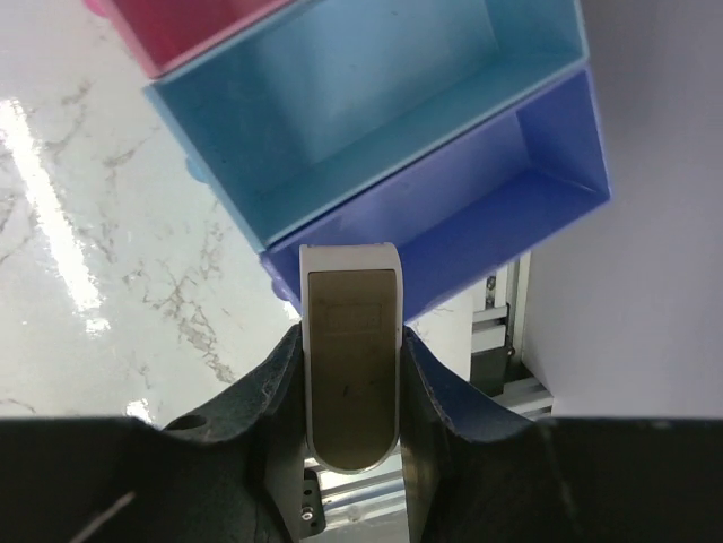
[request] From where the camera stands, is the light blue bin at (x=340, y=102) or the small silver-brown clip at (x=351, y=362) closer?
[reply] The small silver-brown clip
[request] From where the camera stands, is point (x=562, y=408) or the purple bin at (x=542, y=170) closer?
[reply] The purple bin at (x=542, y=170)
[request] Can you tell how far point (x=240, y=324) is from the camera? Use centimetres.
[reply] Roughly 28.5 cm
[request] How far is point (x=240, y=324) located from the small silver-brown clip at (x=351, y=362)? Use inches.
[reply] Roughly 7.1 in
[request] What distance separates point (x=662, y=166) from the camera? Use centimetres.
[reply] Roughly 23.6 cm
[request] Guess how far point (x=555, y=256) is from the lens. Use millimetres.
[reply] Roughly 342 mm
